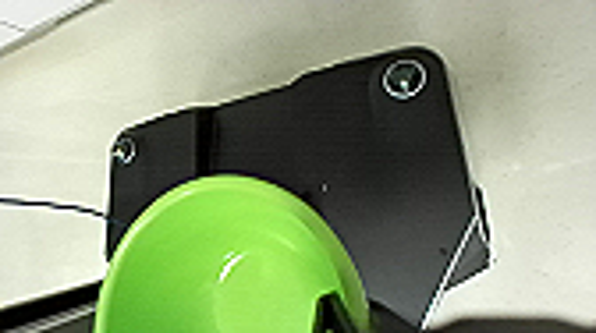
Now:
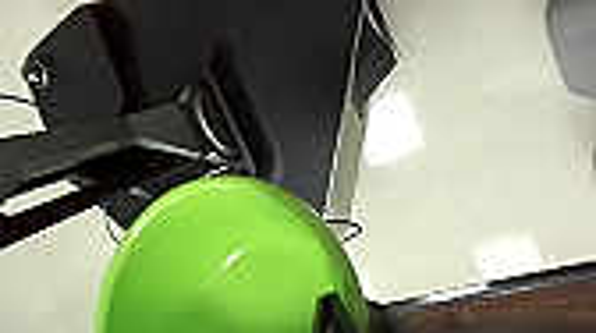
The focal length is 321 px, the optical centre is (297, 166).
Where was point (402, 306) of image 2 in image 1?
out of view
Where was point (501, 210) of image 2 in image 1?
out of view
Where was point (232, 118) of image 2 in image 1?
hidden
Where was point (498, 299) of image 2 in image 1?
out of view
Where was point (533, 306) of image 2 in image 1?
out of view
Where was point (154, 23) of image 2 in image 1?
[250, 145]
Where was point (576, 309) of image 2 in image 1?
out of view
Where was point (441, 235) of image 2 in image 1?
out of view
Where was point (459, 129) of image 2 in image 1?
out of view
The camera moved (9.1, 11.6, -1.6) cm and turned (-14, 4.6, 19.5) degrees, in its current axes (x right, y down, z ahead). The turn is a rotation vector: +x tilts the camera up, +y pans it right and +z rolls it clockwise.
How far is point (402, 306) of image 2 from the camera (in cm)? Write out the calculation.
In image 1: out of view, so can't triangulate
Depth: about 82.8 cm
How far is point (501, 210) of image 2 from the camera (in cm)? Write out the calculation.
In image 1: out of view, so can't triangulate
Depth: about 71.3 cm
